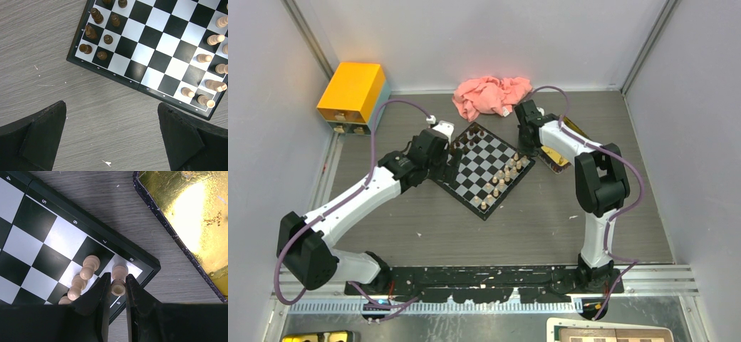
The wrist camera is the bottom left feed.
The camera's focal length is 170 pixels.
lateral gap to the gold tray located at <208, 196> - 3.2 inches right.
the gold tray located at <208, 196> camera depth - 5.9 inches.
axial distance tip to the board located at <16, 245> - 1.3 inches.
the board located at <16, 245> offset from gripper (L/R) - 3.9 inches left.
